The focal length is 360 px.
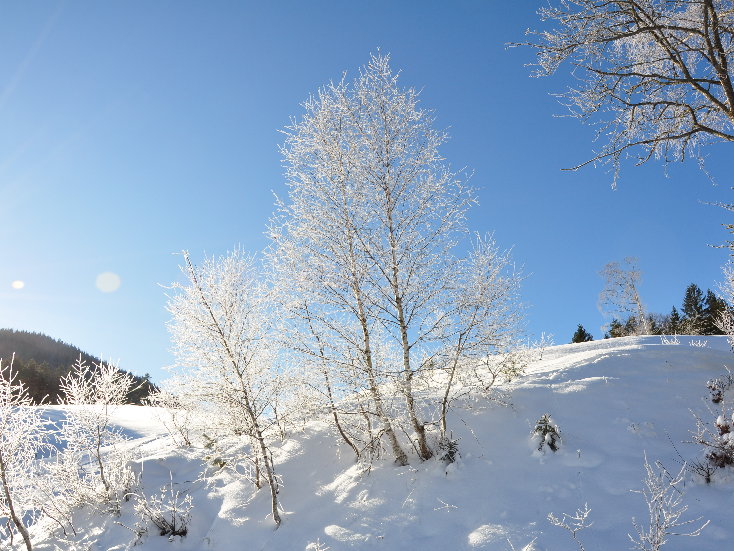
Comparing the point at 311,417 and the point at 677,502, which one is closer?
the point at 677,502

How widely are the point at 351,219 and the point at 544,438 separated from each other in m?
4.65

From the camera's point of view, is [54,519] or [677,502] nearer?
[677,502]

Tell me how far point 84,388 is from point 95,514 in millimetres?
2617

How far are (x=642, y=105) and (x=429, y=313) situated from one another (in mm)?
6374

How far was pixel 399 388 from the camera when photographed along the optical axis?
547cm

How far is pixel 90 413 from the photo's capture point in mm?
8320

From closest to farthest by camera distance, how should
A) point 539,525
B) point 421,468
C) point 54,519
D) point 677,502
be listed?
point 677,502
point 539,525
point 421,468
point 54,519

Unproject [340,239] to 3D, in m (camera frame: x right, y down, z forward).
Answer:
(-0.44, -0.62, 6.14)

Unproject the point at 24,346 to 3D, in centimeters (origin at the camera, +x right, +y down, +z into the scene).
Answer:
(-5557, 1147, 6020)

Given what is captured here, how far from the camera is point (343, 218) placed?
617cm

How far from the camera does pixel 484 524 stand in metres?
4.43

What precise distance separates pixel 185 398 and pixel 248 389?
1096mm

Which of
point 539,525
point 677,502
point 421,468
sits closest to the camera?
point 677,502

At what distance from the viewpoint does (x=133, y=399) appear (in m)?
37.2

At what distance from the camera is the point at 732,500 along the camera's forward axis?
3.81m

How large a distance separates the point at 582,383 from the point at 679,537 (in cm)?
334

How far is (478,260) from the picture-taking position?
6234mm

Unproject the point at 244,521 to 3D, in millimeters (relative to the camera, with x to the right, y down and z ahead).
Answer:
(-2061, 4164, 6132)

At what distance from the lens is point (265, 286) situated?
6.50 metres

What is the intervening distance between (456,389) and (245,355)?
166 inches

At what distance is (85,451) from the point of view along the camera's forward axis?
404 inches

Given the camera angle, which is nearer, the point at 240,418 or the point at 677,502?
the point at 677,502
